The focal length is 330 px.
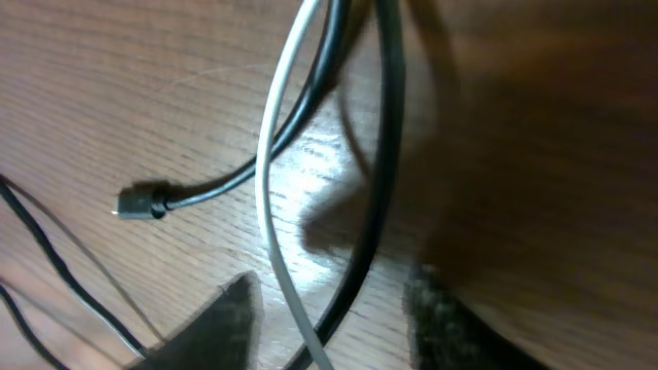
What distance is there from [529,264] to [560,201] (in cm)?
1.8

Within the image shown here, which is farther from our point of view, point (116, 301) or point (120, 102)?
point (116, 301)

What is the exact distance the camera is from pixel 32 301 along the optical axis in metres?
0.219

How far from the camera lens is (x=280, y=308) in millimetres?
123

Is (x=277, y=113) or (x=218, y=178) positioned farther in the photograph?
(x=218, y=178)

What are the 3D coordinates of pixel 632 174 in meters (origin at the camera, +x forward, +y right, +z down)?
(0.066, 0.062, -0.002)

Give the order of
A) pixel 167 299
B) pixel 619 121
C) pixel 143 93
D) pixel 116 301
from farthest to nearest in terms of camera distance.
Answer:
pixel 116 301 > pixel 167 299 > pixel 143 93 > pixel 619 121

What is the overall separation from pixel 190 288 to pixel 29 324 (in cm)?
18.9

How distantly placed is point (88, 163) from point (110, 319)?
9.4 cm

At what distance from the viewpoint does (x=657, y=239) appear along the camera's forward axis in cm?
6.9

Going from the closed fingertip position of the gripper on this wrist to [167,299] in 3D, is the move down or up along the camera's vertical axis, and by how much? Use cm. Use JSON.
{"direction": "down", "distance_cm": 1.8}

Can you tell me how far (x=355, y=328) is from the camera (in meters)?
0.111

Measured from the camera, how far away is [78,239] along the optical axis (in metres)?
0.165

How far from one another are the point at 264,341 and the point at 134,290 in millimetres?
74

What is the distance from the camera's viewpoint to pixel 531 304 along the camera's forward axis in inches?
3.33

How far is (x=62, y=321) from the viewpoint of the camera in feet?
0.691

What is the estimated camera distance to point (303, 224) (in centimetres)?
10.4

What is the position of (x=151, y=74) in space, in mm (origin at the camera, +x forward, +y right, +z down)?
(107, -56, -35)

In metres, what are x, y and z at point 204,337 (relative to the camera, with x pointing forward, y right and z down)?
(0.063, -0.023, 0.029)

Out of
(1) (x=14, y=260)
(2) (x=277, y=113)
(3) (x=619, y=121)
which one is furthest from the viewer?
(1) (x=14, y=260)

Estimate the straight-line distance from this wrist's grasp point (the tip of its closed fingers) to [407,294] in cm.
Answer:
2.3

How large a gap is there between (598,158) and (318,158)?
0.064 meters

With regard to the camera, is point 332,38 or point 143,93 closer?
point 332,38

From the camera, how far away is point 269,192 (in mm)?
104

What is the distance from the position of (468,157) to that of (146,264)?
0.140 m

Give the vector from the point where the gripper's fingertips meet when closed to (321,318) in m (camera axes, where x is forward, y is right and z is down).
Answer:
(0.020, -0.001, 0.012)

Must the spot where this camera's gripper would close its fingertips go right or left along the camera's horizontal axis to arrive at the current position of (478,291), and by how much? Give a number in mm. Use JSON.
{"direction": "right", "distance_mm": 41}
